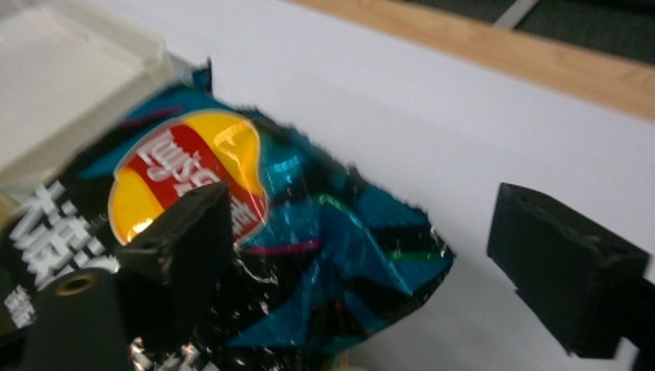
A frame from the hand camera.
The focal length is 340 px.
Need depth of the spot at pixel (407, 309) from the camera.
8.7 cm
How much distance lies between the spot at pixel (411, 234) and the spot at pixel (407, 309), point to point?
2.0 cm
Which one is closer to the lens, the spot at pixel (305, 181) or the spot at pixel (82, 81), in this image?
The spot at pixel (305, 181)
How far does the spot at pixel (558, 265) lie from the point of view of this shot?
7.1 cm
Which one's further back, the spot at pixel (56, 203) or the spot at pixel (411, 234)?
The spot at pixel (56, 203)
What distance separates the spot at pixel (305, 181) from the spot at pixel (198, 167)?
3.8 cm
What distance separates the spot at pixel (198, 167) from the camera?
11.6 cm
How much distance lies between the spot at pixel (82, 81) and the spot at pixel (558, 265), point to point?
38.0 cm
